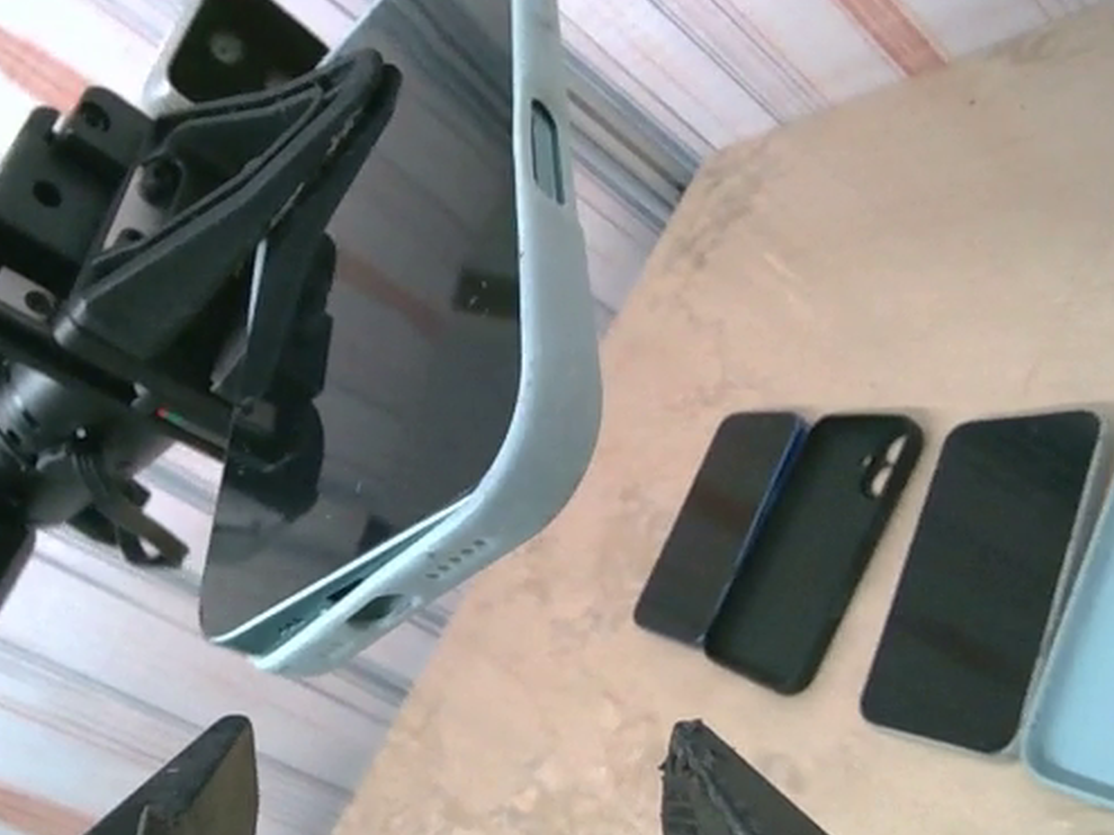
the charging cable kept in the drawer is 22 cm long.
### Let's figure out how wide the black phone at column 991, row 572 is.
0.066 m

### Compute the depth of the black case at column 833, row 550 in camera coordinates.
0.437 m

### Measure the black phone at column 991, row 572 for me, longest side.
0.145 m

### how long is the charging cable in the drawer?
the charging cable is 22 cm long.

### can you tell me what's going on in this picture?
a black gripper holds up a phone partly in a light blue case, while more phones and cases lie in a row on a beige surface.

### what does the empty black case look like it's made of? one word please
rubber

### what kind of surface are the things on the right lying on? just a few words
a mottled beige surface

